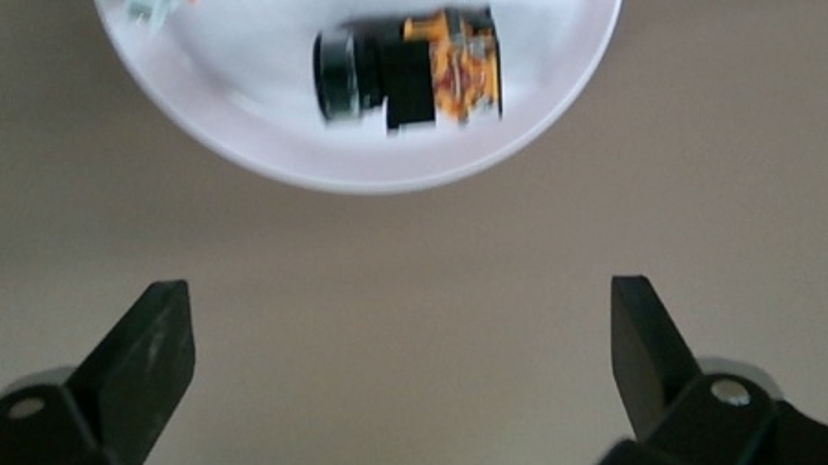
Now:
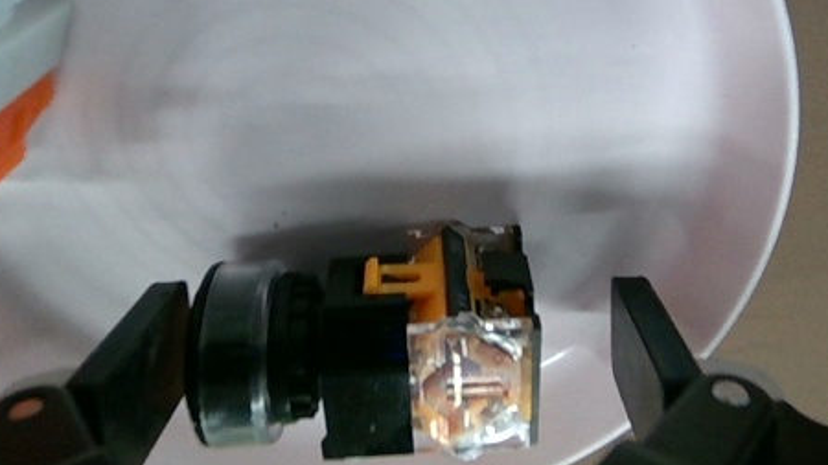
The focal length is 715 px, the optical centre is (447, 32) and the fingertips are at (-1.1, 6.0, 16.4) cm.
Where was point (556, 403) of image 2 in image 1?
[513, 110]
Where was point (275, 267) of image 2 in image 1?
[354, 30]
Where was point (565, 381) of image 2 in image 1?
[518, 104]
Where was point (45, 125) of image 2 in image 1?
out of view
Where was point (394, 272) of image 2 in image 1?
[420, 24]
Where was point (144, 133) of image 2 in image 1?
out of view
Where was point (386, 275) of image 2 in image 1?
[416, 25]
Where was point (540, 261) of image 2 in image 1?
[500, 28]
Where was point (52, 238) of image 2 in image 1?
[223, 27]
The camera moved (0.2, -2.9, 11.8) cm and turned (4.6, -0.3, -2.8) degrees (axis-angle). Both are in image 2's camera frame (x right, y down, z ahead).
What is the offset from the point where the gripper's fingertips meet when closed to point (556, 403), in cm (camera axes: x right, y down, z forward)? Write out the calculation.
In image 1: (513, 110)
Lens distortion: small
Without the rotation = (513, 110) rotated by (-4.6, 0.3, 2.8) degrees = (512, 172)
Shift in y = 172 - 403 = -231 px
Pixels from centre = 172 - 32 = 140 px
Depth = (focal length * move down - pixels from centre * move ahead) / shift = (715 * (-2.9) - 140 * 11.8) / (-231) = (-2073.5 - 1652) / (-231) = -3725.5 / (-231) = 16.1 cm
Right of the camera ~ 2.5 cm
Down from the camera ~ 8.5 cm
Offset = (right, down, depth) - fingertips = (2.5, 8.5, 16.1) - (-1.1, 6.0, 16.4) = (3.6, 2.5, -0.3) cm
Between the fingers? no
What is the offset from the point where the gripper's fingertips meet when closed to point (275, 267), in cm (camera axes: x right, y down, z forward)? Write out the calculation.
In image 1: (354, 30)
Lens distortion: small
Without the rotation = (354, 30) rotated by (-4.6, 0.3, 2.8) degrees = (356, 83)
Shift in y = 83 - 267 = -184 px
Pixels from centre = 83 - 32 = 51 px
Depth = (focal length * move down - pixels from centre * move ahead) / shift = (715 * (-2.9) - 51 * 11.8) / (-184) = (-2073.5 - 601.8) / (-184) = -2675.3 / (-184) = 14.5 cm
Right of the camera = (x - centre x) * depth / focal length = (275 - 447) * 14.5 / 715 = -3.5 cm
Down from the camera = (y - centre y) * depth / focal length = (267 - 32) * 14.5 / 715 = 4.8 cm
Offset = (right, down, depth) - fingertips = (-3.5, 4.8, 14.5) - (-1.1, 6.0, 16.4) = (-2.4, -1.2, -1.9) cm
Between the fingers? maybe
